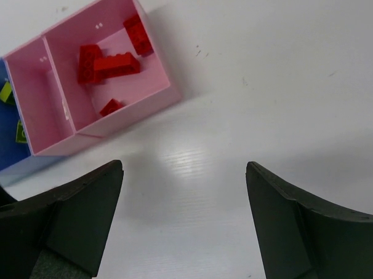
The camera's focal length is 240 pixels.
Operator: Tell me how much more distant the point at (94, 235) is than the point at (322, 235).
Robot: Estimated 5.0 cm.
Operator: What distance separates the smaller pink tray @ (28, 122) from the camera?
Robot: The depth is 36.3 cm.
Operator: Depth of the point at (137, 269) from the viewer?
Robot: Estimated at 37.4 cm.
Operator: From the camera, how far is the point at (170, 237)?
Robot: About 36.6 cm from the camera.
